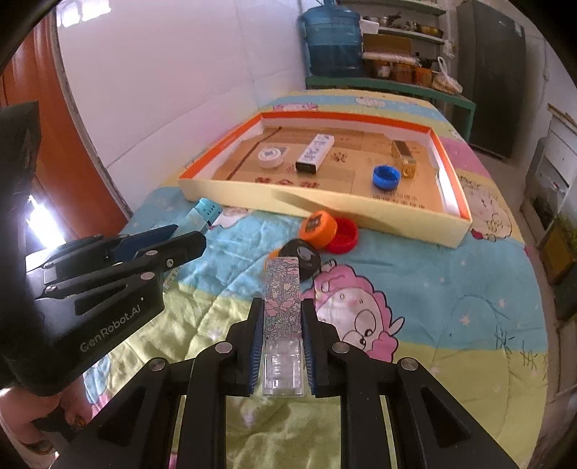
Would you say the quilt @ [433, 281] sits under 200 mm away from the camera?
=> yes
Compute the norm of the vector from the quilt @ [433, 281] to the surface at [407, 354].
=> Close to 61 mm.
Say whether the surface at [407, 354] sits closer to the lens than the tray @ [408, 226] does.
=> yes
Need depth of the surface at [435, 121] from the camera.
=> About 367 mm from the camera.
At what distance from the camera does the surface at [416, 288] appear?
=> Close to 140 mm.
